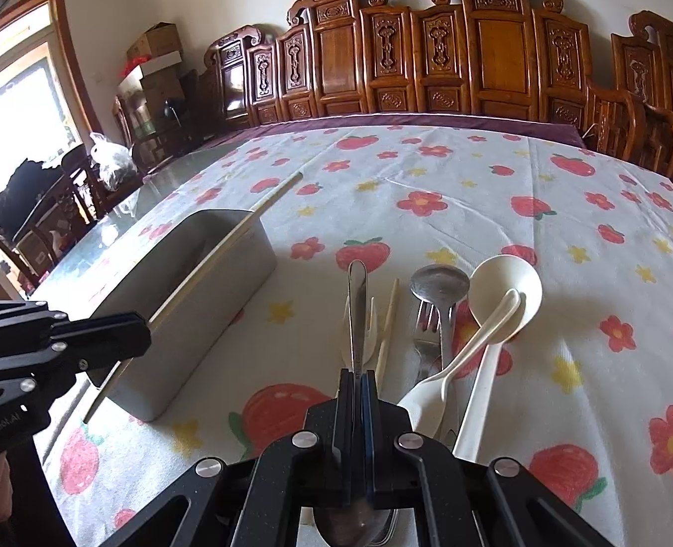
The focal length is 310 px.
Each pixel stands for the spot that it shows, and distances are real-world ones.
| Euclidean distance pixel (470, 177) to pixel (161, 414) | 42.6 cm |
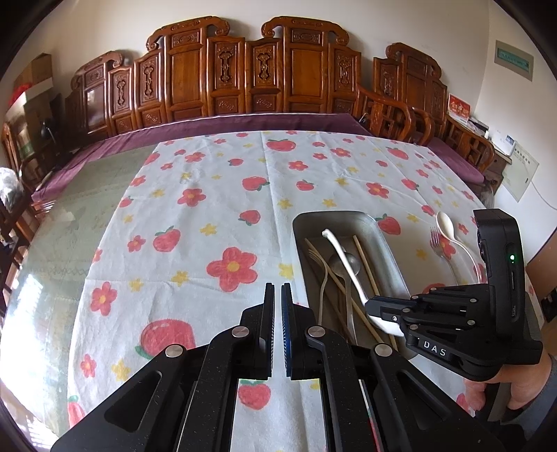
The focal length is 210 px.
| Euclidean distance pixel (137, 237) to pixel (432, 354) | 41.6 cm |
